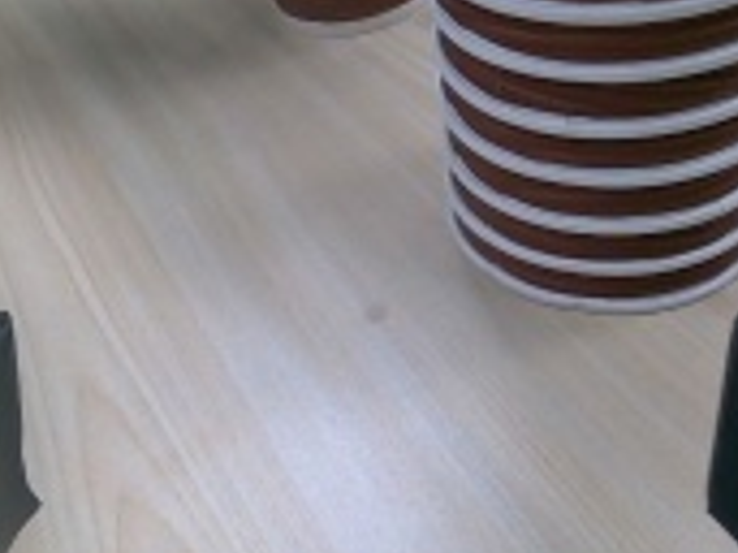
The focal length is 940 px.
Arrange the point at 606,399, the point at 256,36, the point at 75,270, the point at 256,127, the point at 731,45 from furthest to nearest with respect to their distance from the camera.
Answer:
1. the point at 256,36
2. the point at 256,127
3. the point at 75,270
4. the point at 606,399
5. the point at 731,45

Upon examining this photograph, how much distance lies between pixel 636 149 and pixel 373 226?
0.091 metres

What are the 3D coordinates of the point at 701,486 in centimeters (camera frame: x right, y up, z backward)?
(7.1, -4.5, -20.7)

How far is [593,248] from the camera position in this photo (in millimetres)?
231

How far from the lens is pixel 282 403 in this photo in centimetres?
23.8

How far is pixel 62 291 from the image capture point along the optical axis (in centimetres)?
28.0

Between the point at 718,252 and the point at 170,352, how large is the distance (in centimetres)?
14.3

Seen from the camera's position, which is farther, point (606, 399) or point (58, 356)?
point (58, 356)

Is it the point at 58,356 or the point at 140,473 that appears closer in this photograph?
the point at 140,473

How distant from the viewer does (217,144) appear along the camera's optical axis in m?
0.322

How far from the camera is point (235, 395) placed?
0.241 metres

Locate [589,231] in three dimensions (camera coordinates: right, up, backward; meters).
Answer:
(0.051, 0.010, -0.226)

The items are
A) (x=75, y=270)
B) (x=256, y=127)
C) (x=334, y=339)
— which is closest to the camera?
(x=334, y=339)

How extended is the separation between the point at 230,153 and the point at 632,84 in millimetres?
156

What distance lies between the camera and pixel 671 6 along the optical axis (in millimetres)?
185

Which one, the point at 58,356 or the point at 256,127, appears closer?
the point at 58,356

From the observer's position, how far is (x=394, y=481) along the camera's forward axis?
0.712 feet

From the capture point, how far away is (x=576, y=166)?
0.707 feet

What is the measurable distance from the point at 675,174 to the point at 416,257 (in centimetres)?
7.9

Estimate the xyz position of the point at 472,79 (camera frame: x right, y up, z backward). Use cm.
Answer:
(2.3, 4.5, -22.0)

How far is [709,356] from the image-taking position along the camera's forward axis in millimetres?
232

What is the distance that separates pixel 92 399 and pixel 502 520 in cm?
11.2
